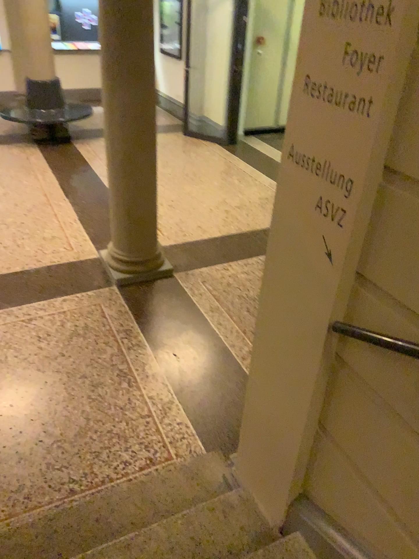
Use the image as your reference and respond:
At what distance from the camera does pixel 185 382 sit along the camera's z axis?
3.06 m

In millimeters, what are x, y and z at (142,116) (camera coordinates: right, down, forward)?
(-493, -1162, 3426)

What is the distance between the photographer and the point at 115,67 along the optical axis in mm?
3221

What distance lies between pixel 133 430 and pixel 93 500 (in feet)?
1.66

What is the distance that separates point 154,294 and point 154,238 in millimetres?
534

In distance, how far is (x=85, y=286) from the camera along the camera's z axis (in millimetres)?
3902

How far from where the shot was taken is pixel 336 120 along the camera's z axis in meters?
1.18

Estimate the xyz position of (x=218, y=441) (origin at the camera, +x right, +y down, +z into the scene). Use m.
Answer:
(0.05, 0.96, 2.65)

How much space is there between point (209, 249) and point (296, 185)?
126 inches

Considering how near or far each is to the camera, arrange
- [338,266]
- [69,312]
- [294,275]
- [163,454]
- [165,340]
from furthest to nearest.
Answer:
[69,312] > [165,340] > [163,454] > [294,275] > [338,266]

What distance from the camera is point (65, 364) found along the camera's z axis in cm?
313

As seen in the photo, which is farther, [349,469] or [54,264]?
[54,264]

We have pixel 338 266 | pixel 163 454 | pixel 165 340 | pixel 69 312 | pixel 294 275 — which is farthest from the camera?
pixel 69 312

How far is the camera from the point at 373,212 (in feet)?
3.87

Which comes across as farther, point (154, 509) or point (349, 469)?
point (154, 509)

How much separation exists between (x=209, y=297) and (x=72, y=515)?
2.08m

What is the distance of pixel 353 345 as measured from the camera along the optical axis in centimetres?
137

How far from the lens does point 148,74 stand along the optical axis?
3297 millimetres

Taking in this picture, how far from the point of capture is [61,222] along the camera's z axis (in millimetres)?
4699

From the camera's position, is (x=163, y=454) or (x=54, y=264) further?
(x=54, y=264)

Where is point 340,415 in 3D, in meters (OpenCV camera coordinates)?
(0.42, 0.45, 1.49)

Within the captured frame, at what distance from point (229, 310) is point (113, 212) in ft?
4.15

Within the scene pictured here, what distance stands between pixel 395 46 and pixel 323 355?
88cm
